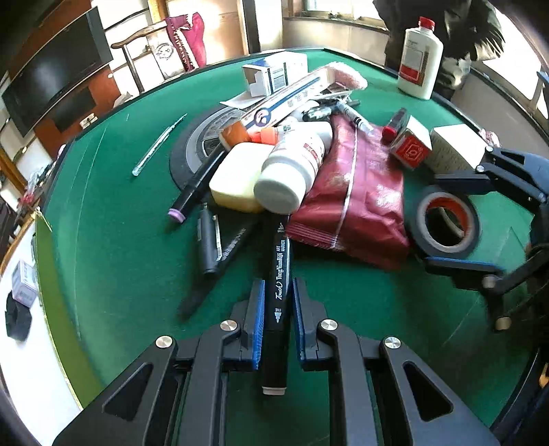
Find the depth of the pouch located at x=349, y=192.
=> Somewhere near 13 cm.
How do the spot at pixel x=334, y=118 and the spot at pixel x=363, y=109 compare, which is closer to the camera?
=> Going with the spot at pixel x=334, y=118.
Please tell me whether the spot at pixel x=190, y=292 or the spot at pixel x=387, y=72 is farther from the camera.
=> The more distant is the spot at pixel x=387, y=72.
Need the closer of the spot at pixel x=392, y=145 and the spot at pixel x=136, y=206 to the camera.
=> The spot at pixel x=392, y=145 is nearer.
Estimate the real-world distance between the pouch located at x=349, y=192 and the spot at pixel x=334, y=118.
=> 11 cm
Next, the distance between the spot at pixel x=416, y=153 and the spot at pixel x=392, y=145.
=> About 2 cm.
So how far away from us is the spot at pixel x=416, y=153 in this picture?
=> Around 14 cm.
